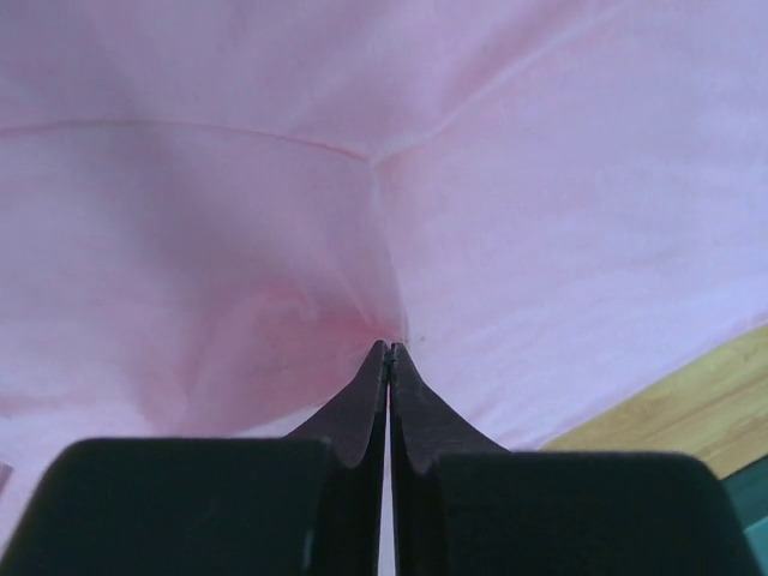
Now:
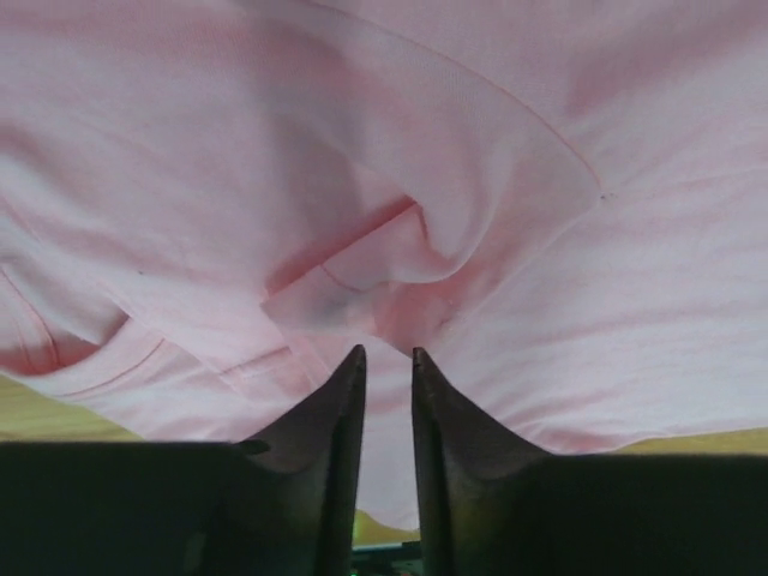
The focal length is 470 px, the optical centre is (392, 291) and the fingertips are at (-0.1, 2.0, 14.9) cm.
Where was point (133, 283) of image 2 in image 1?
[6, 429]
